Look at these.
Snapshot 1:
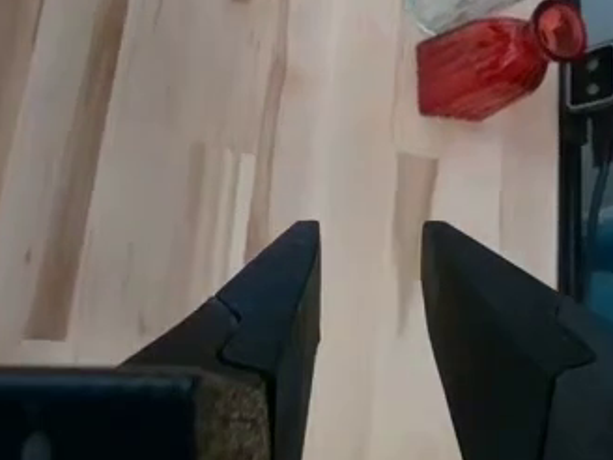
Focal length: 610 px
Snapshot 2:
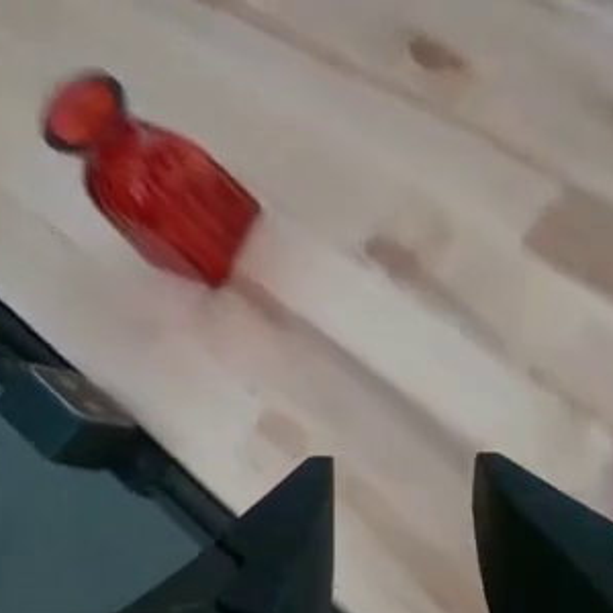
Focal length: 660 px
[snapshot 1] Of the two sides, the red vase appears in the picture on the right.
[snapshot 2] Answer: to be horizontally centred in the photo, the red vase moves right.
